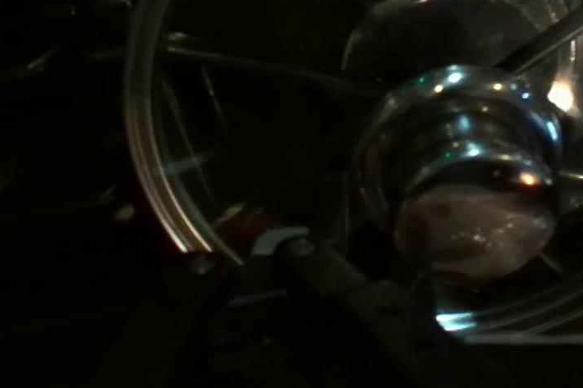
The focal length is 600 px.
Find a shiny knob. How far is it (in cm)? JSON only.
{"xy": [466, 175], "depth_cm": 15.1}
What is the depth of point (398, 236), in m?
0.164
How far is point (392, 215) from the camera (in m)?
0.163
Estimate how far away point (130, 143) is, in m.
0.181
